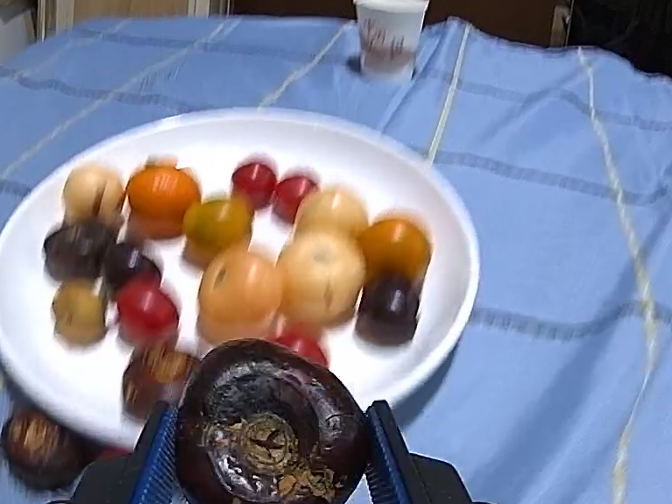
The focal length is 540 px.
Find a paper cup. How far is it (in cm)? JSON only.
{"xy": [389, 16], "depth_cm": 45.3}
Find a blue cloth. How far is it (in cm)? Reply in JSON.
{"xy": [652, 368], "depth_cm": 21.9}
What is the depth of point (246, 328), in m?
0.237
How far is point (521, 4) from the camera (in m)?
1.088
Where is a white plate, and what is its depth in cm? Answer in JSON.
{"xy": [73, 384], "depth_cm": 22.9}
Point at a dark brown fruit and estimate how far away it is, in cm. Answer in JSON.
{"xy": [272, 435], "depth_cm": 10.8}
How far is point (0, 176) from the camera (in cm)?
39.5
